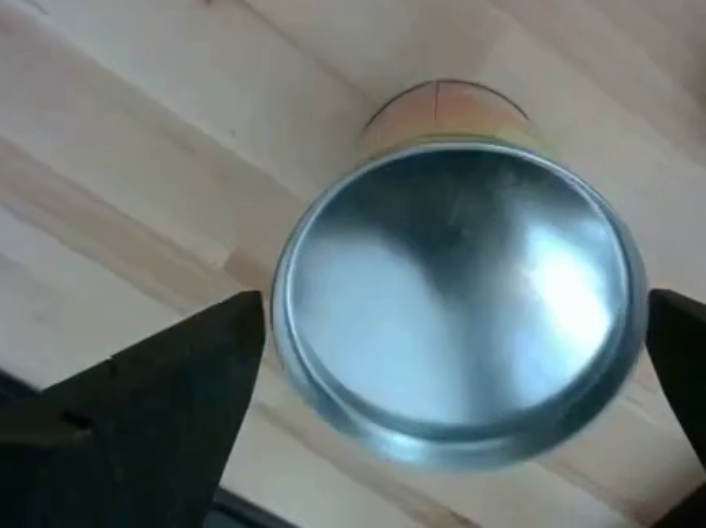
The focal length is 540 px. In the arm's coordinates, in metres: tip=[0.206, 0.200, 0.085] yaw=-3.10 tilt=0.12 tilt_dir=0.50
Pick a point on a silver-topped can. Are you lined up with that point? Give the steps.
Silver-topped can: at (458, 314)
Going straight down, the gripper lands at: (468, 319)
Gap right in the image ≈ -0.002 m
Gap up in the image ≈ 0.006 m
Image right, in the arm's axes = (cos(yaw), sin(yaw)) = (cos(-3.10), sin(-3.10)) = (-0.999, -0.042)
Image up, in the arm's axes = (-sin(yaw), cos(yaw)) = (0.042, -0.999)
Move = gap right × image right + gap up × image up = -0.002 × (-0.999, -0.042) + 0.006 × (0.042, -0.999) = (0.002, -0.006) m
New position = tip + move = (0.206, 0.200) + (0.002, -0.006) = (0.208, 0.194) m
Length of the move = √(0.002² + (-0.006)²) = 0.006 m
Lined up (within 0.02 m)? 0.006 < 0.02, so yes
